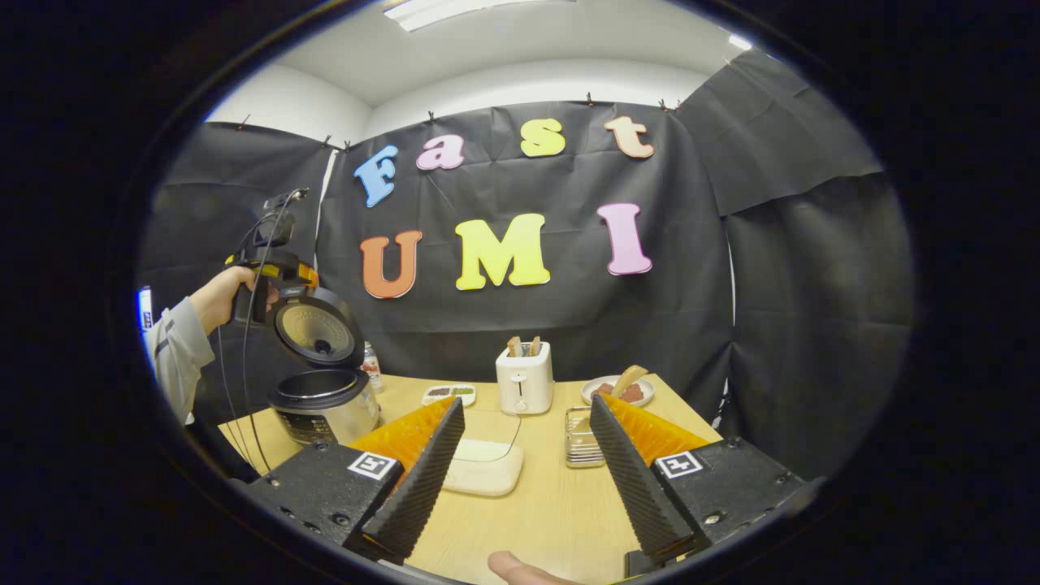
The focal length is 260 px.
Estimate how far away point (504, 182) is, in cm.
96.1
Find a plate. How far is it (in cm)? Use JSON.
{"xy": [590, 387], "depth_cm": 69.3}
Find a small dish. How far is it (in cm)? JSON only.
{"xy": [464, 391], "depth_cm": 73.2}
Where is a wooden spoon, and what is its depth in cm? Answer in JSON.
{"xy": [637, 370], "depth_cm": 38.5}
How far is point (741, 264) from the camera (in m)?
0.746
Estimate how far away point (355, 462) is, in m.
0.060
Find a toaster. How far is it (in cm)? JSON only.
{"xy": [525, 383], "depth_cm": 58.0}
